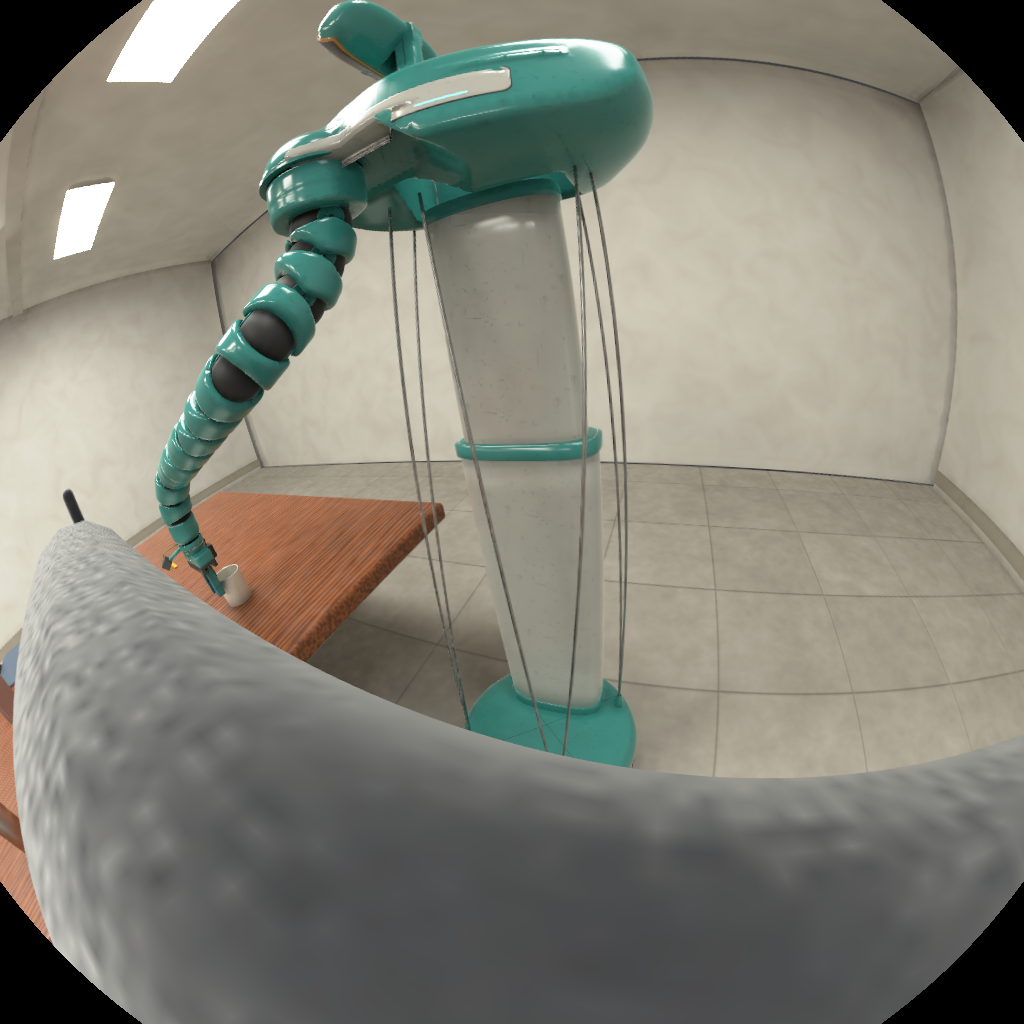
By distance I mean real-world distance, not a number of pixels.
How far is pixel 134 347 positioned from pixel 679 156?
6.26m

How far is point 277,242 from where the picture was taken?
317.9 cm

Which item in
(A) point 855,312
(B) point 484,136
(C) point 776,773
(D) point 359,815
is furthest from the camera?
(A) point 855,312

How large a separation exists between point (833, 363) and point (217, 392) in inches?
135.96

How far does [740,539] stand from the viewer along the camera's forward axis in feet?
6.36

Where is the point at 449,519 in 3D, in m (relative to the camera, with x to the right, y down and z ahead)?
(-0.445, 0.053, 2.684)

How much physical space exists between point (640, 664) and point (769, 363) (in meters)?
2.44

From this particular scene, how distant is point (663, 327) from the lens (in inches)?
97.99

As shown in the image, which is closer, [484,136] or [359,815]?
[359,815]

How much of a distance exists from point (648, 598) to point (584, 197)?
2.84 m

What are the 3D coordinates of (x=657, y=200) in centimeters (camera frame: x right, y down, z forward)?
(106.6, -228.3, 198.6)

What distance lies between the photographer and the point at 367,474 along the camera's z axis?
3.88 m

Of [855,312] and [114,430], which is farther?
[114,430]

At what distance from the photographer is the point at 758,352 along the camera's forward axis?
7.472 feet

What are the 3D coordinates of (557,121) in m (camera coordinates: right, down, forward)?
(0.050, -0.430, 0.258)

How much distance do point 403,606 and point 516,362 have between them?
1.60 m

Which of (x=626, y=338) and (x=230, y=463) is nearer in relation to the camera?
(x=626, y=338)

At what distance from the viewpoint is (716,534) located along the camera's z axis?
202.7 cm

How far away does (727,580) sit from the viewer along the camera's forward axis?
1673 mm

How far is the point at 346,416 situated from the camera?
13.350 feet

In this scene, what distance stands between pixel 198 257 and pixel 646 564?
21.773ft

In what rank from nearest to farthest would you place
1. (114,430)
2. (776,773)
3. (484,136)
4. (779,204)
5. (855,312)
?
(484,136), (776,773), (779,204), (855,312), (114,430)

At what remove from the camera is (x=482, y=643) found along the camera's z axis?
1601mm
